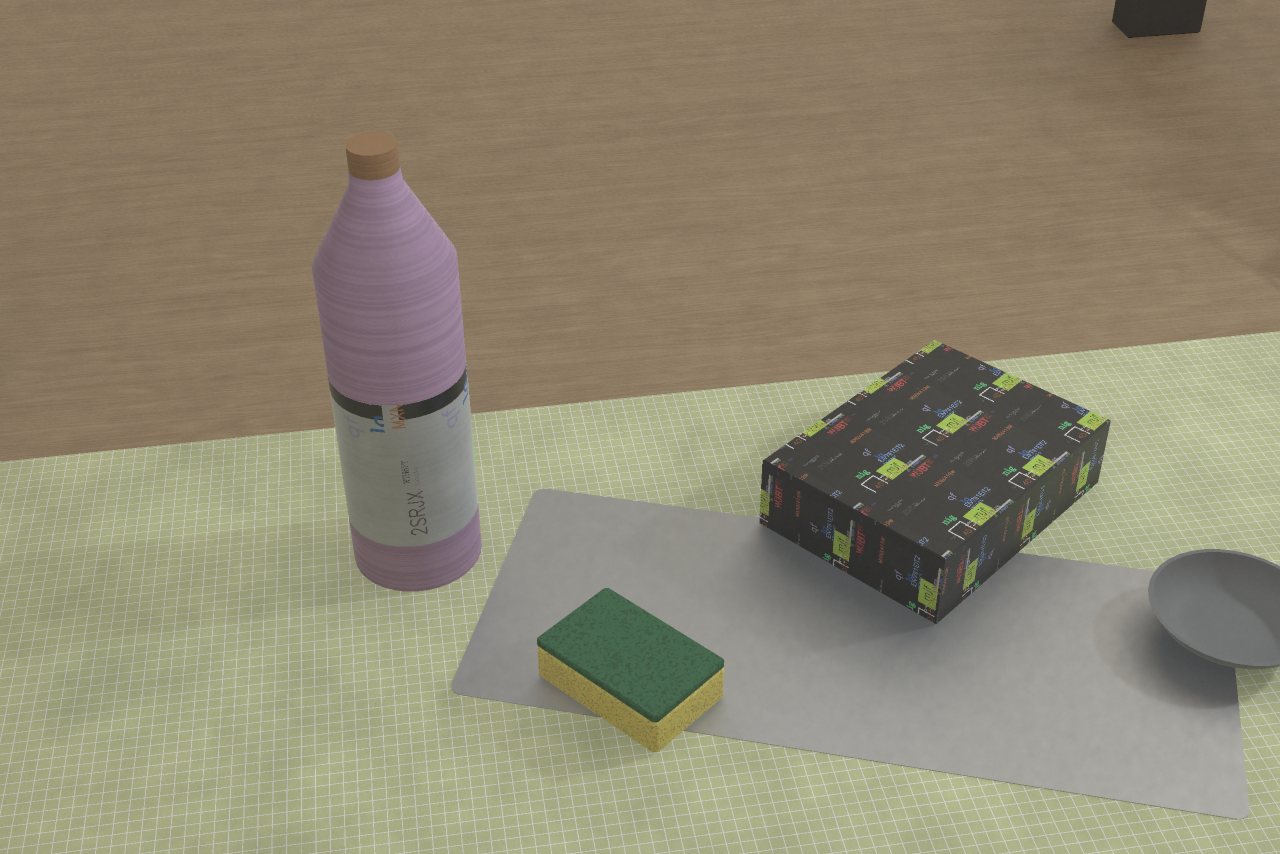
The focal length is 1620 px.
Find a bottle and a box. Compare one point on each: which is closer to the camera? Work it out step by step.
Bottle: at (398, 377), depth ≈ 98.7 cm
Box: at (932, 477), depth ≈ 109.3 cm
Depths: 98.7 < 109.3
Answer: bottle
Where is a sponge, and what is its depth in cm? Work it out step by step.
Position in the image: (631, 668)
Opposite edges: (562, 620), (701, 714)
Apparent size = √((701 - 562)² + (714 - 620)²) = 168 px
Physical size ≈ 10.6 cm
Depth = focal length · physical size / apparent size = 1620 · 10.6 / 168 = 102.2 cm
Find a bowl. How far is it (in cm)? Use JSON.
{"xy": [1221, 606], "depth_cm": 106.8}
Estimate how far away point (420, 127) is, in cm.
348.0
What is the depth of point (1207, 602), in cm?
107.1
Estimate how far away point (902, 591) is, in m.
1.069
